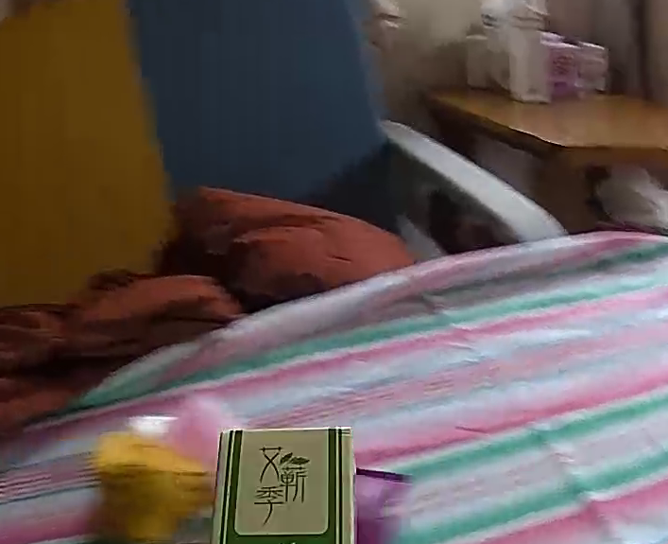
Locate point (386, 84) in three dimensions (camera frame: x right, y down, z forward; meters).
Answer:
(0.121, -0.426, 1.259)

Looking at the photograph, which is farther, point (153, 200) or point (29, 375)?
point (153, 200)

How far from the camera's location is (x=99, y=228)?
0.897 metres

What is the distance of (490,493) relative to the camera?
0.971 feet

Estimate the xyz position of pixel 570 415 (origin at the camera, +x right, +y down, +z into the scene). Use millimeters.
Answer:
(154, 84, 345)

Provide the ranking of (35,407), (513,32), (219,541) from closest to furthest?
(219,541)
(35,407)
(513,32)

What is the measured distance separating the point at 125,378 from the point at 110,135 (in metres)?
0.594

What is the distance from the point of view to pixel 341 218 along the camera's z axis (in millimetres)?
709

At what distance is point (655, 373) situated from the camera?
37.8 centimetres

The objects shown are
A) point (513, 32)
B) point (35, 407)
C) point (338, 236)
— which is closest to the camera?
point (35, 407)

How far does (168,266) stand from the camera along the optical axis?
0.689 metres

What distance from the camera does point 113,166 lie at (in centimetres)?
88.1

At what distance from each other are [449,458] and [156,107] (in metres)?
0.756

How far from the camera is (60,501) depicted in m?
0.310

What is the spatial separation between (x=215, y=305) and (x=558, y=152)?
0.612 metres

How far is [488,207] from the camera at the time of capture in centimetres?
68.6

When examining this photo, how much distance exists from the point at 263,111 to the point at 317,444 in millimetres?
856

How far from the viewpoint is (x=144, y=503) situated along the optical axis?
241 millimetres

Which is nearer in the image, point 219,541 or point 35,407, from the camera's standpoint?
point 219,541

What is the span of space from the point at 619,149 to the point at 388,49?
0.587 metres

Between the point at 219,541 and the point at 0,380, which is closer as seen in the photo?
the point at 219,541

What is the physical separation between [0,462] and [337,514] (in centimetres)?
34.2

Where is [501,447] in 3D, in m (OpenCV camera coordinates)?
(0.101, 0.100, 0.326)
